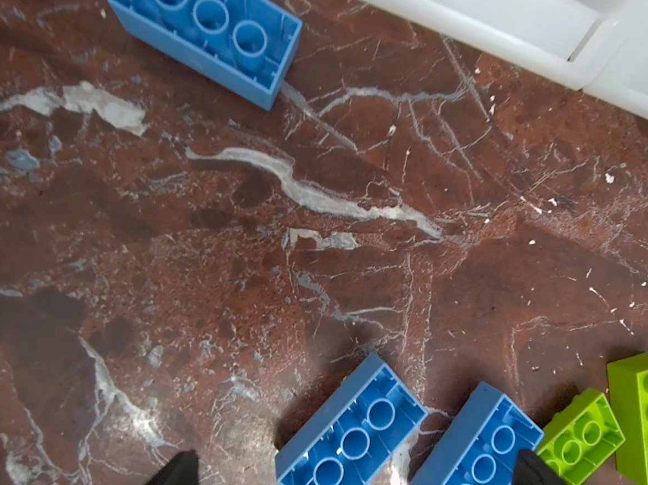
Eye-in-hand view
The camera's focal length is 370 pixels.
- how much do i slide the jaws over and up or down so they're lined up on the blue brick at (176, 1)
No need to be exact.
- 7 centimeters to the left / 11 centimeters up
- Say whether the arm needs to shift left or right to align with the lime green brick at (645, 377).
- right
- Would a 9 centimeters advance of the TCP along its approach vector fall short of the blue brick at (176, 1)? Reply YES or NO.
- YES
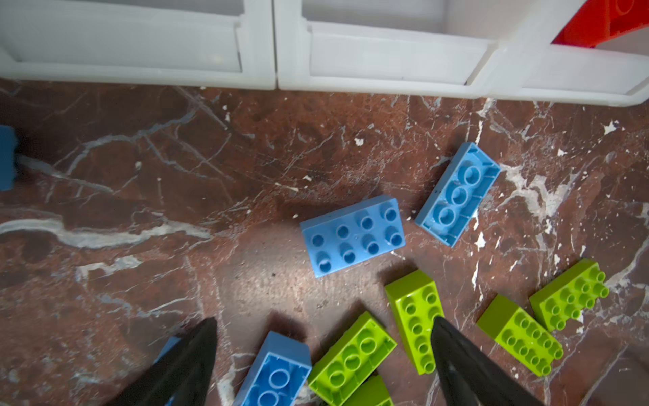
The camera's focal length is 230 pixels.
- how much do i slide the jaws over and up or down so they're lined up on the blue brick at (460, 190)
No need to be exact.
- 10 centimeters to the right / 2 centimeters up
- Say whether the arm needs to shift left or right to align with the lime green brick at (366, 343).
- right
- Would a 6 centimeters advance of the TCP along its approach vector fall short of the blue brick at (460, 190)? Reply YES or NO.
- YES
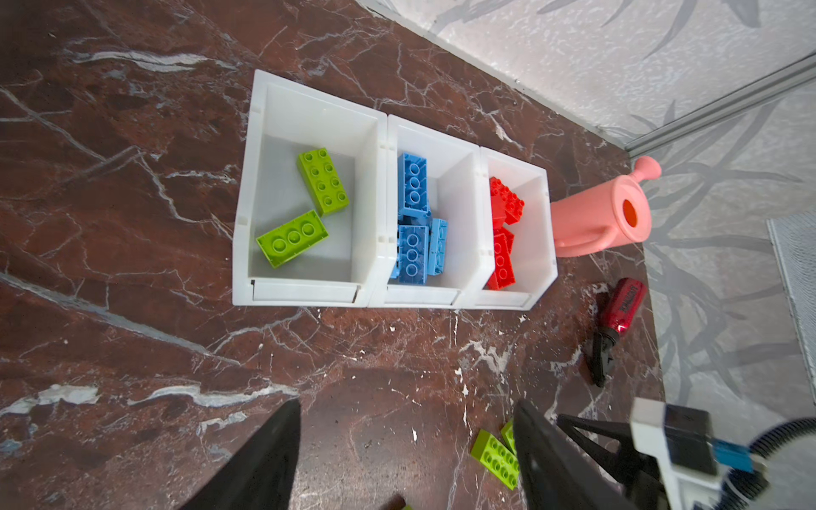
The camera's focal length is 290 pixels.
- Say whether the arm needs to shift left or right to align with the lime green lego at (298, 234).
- left
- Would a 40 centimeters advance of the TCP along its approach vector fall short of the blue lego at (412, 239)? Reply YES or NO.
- NO
